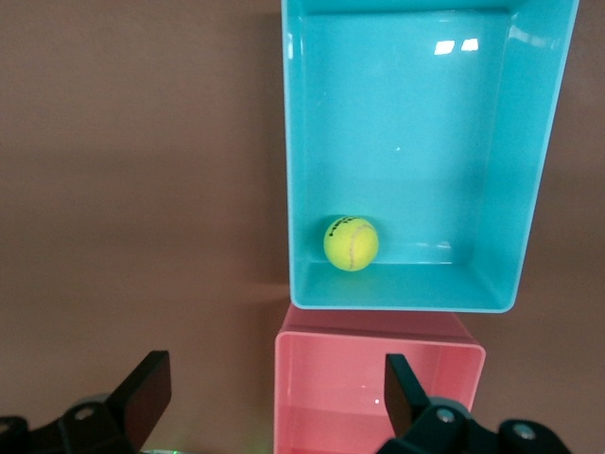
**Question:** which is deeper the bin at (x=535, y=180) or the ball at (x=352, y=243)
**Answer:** ball

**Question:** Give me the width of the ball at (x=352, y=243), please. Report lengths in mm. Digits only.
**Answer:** 65

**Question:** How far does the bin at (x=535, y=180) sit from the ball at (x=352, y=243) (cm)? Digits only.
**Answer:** 19.3

